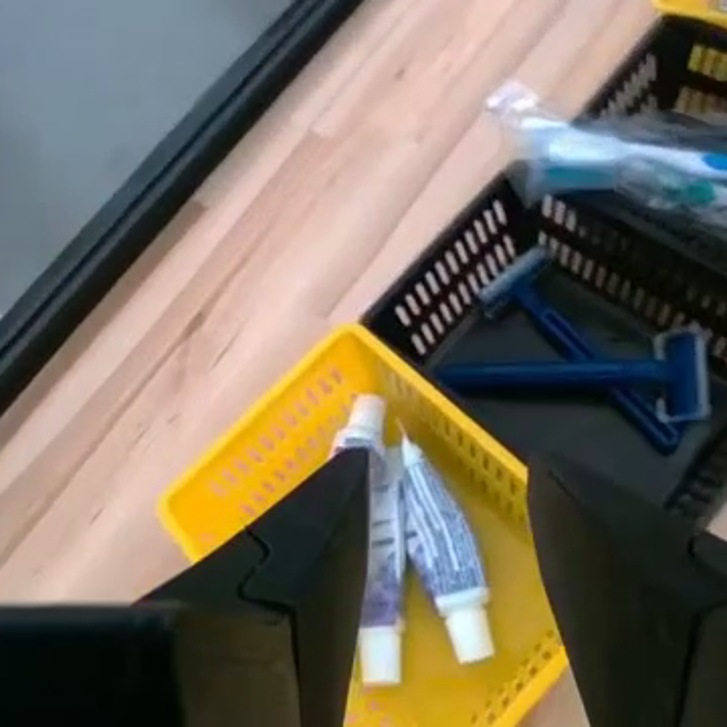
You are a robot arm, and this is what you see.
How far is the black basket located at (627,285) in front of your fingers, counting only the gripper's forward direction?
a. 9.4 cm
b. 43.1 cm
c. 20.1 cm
c. 20.1 cm
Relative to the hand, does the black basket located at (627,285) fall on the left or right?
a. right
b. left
a. right
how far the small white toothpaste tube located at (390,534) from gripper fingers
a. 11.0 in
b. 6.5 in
b. 6.5 in
